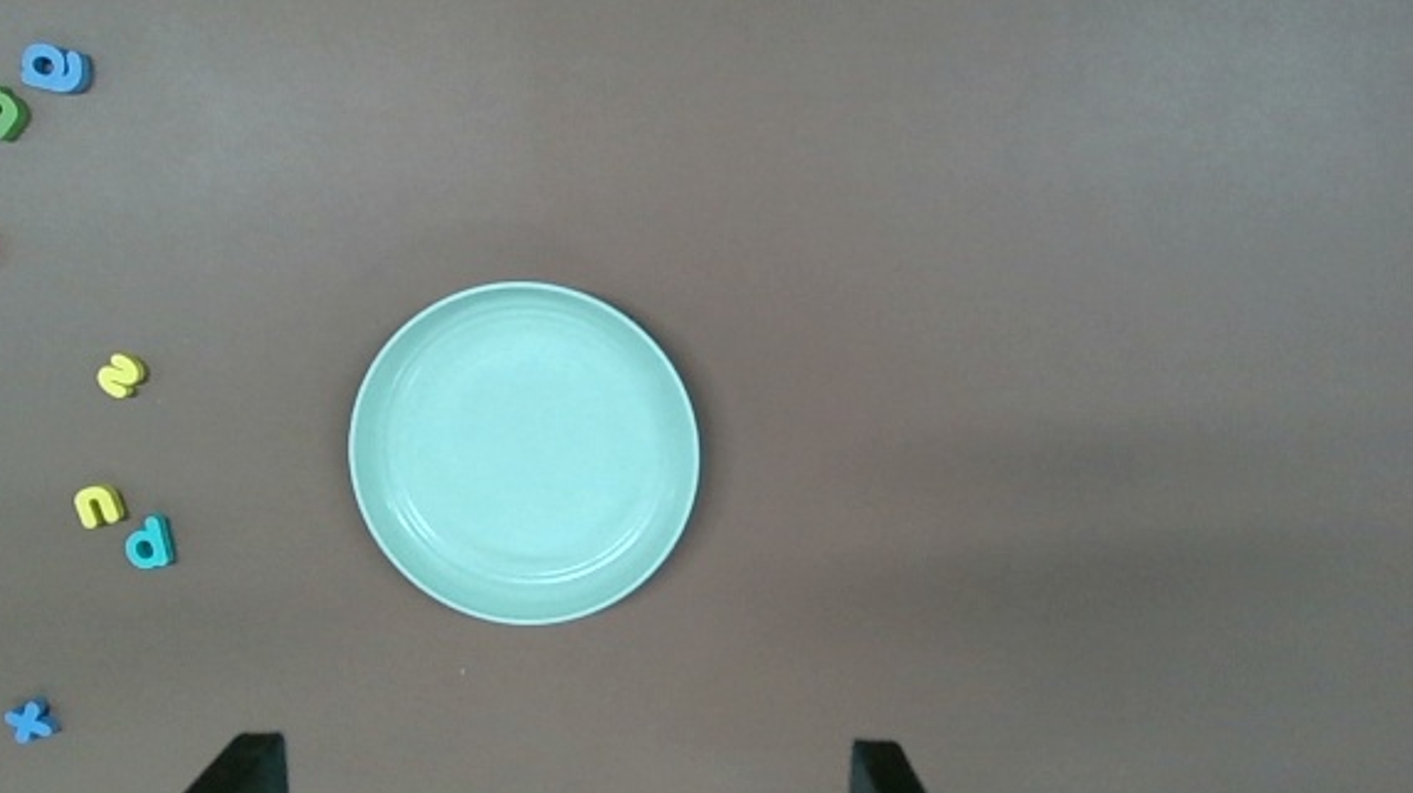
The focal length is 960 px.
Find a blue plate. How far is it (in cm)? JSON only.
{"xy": [522, 423], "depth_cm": 55.7}
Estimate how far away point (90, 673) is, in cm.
60.2
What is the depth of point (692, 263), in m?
0.543
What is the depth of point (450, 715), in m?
0.599
